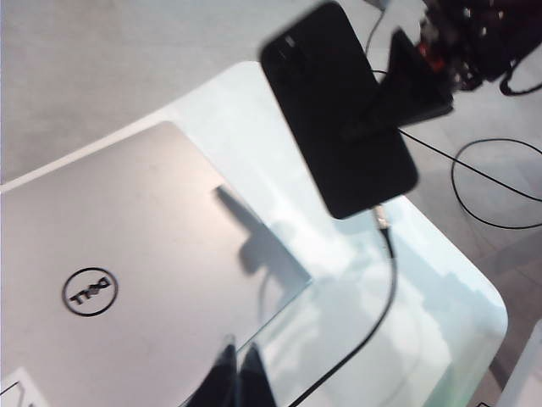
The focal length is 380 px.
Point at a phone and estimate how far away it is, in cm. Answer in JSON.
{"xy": [315, 64], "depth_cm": 31.0}
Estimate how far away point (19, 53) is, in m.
1.232
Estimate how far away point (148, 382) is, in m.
0.291
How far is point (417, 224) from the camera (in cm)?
47.6
